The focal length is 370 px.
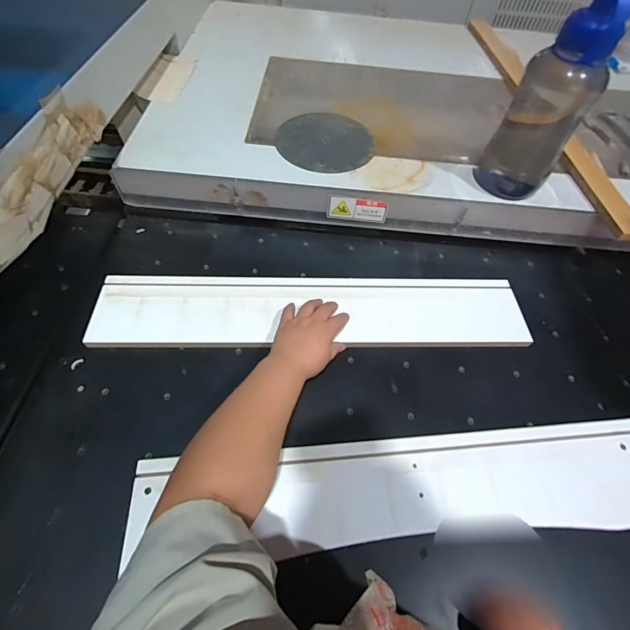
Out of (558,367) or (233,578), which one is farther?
(558,367)

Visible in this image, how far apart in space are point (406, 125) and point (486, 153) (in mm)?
181

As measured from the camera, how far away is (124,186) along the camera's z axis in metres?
0.61

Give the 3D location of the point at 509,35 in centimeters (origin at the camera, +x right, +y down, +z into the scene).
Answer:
(51.7, -74.4, 92.8)

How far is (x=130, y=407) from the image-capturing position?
0.49 meters

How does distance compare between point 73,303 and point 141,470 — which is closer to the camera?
point 141,470

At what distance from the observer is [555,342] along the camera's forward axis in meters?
0.58

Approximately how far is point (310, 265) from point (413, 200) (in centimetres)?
20.2

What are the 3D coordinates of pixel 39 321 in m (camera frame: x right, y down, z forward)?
(-0.420, 0.007, 0.560)

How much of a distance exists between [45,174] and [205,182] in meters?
0.22

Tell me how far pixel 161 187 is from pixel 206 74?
301 mm

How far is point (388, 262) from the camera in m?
0.65

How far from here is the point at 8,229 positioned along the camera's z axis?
406 mm

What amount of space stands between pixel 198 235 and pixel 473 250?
1.673 feet

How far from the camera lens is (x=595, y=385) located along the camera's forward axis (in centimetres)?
54.2

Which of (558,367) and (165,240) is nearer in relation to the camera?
(558,367)

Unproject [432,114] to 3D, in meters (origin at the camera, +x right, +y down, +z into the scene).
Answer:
(0.250, -0.428, 0.752)

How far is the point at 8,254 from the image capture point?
414 mm

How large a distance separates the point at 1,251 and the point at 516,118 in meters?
0.70

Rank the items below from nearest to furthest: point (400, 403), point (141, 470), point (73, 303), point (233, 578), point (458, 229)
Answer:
1. point (233, 578)
2. point (141, 470)
3. point (400, 403)
4. point (73, 303)
5. point (458, 229)

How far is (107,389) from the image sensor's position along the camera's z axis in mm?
506

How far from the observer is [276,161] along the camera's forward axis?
23.83 inches

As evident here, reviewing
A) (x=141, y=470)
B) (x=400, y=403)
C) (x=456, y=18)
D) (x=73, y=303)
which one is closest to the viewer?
(x=141, y=470)
